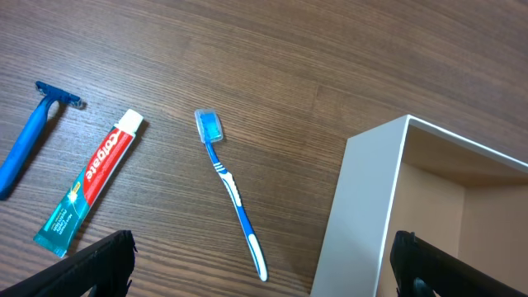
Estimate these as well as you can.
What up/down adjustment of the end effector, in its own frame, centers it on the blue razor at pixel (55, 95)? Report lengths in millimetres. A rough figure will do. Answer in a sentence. To bring the jaws onto the blue razor at pixel (55, 95) vertically in the wrist view, the gripper should travel 7 mm up.
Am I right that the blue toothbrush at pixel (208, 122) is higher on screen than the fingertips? Yes.
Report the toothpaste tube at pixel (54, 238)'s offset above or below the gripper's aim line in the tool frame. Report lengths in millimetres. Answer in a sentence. For the arm to point straight at the toothpaste tube at pixel (54, 238), its up/down shift in the gripper frame is 102 mm down.
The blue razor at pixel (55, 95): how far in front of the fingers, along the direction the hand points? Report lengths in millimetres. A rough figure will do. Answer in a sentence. Along the tool axis, the blue razor at pixel (55, 95) sits beyond the tool tip by 180 mm.
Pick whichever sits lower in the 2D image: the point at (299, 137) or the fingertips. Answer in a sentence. The fingertips are lower in the 2D image.
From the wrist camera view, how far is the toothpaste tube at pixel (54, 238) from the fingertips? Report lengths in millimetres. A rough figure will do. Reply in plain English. Straight-line range from the fingertips to the toothpaste tube: 238 mm.
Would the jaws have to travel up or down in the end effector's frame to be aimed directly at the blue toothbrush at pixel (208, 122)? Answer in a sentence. In the end effector's frame, the vertical direction toward the blue toothbrush at pixel (208, 122) is down.
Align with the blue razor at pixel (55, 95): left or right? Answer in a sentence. Compared with the jaws, the blue razor at pixel (55, 95) is off to the left.
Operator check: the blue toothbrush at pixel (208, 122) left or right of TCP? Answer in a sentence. For alignment with the blue toothbrush at pixel (208, 122), the direction of travel is left.
